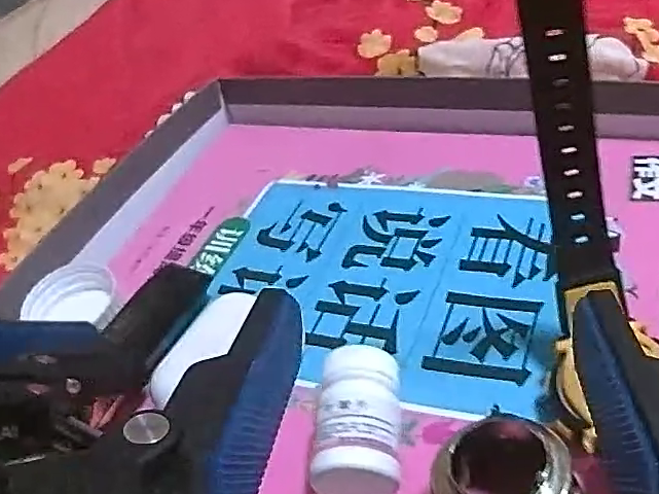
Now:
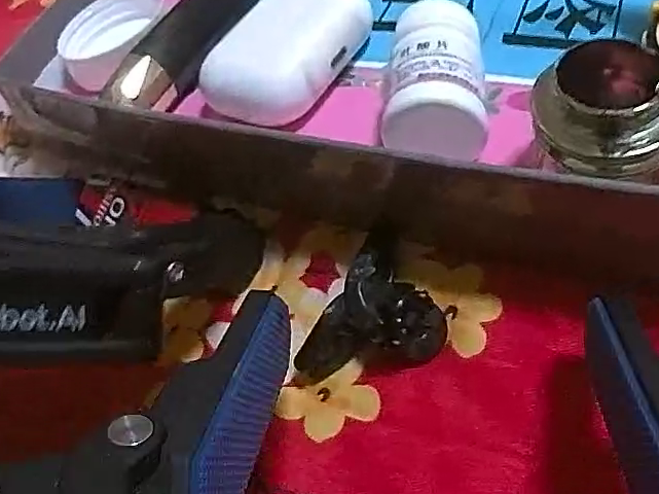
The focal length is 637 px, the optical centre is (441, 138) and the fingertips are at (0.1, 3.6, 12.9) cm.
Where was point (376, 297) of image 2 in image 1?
out of view
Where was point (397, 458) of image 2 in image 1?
out of view
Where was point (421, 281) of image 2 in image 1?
out of view
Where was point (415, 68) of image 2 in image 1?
[336, 429]
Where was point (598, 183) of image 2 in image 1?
out of view
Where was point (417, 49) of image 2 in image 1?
[339, 408]
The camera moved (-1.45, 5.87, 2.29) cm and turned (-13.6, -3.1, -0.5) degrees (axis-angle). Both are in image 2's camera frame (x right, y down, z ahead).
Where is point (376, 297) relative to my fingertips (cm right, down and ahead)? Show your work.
Match in image 1: out of view, so can't triangulate
Depth by eye ~ 14.2 cm
Right of the camera = (x - centre x) * depth / focal length = (376 - 441) * 14.2 / 637 = -1.4 cm
Down from the camera = (y - centre y) * depth / focal length = (297 - 138) * 14.2 / 637 = 3.5 cm
From the fingertips = (right, down, depth) - fingertips = (-1.4, 3.5, 14.2) - (0.1, 3.6, 12.9) = (-1.5, -0.1, 1.3) cm
Between the fingers? maybe
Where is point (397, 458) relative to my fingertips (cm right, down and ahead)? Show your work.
Match in image 1: out of view, so can't triangulate
Depth by eye ~ 12.5 cm
Right of the camera ~ -1.0 cm
Down from the camera ~ 6.9 cm
From the fingertips = (right, down, depth) - fingertips = (-1.0, 6.9, 12.5) - (0.1, 3.6, 12.9) = (-1.1, 3.3, -0.4) cm
Between the fingers? no
